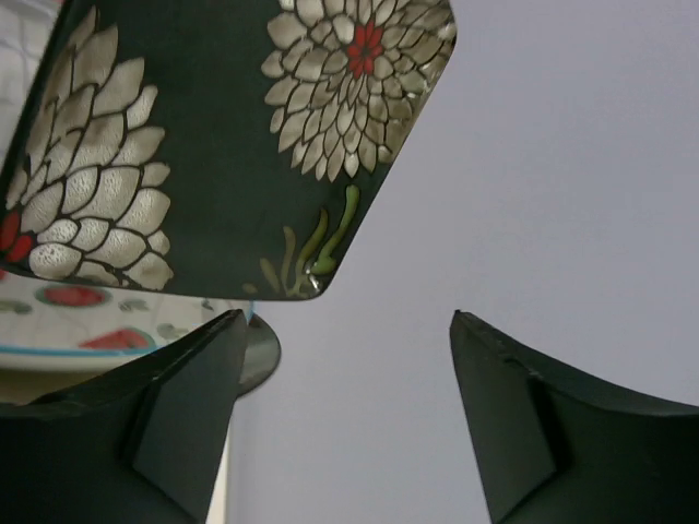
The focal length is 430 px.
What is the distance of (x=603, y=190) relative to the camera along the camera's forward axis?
0.51 metres

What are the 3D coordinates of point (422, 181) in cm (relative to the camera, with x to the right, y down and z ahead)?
(10.4, -10.6, 58.4)

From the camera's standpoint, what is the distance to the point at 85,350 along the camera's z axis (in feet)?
0.59

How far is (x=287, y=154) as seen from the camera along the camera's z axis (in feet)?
0.78

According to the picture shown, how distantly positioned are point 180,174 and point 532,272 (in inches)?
18.18

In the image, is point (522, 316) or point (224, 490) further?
point (224, 490)

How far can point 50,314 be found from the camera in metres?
0.21

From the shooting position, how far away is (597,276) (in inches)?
20.20

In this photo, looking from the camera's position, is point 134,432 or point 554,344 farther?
point 554,344

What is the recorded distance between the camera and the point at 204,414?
0.358 feet

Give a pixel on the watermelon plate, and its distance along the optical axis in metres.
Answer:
(76, 317), 0.221 metres

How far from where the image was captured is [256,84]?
0.20m

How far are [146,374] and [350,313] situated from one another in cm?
53.4

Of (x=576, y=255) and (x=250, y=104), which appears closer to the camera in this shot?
(x=250, y=104)

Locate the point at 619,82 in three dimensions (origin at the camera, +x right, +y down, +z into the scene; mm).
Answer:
(327, -212, 508)

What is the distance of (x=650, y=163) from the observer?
49.4 cm

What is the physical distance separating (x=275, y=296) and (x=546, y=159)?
41.8 centimetres

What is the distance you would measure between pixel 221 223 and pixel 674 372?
52.6 centimetres
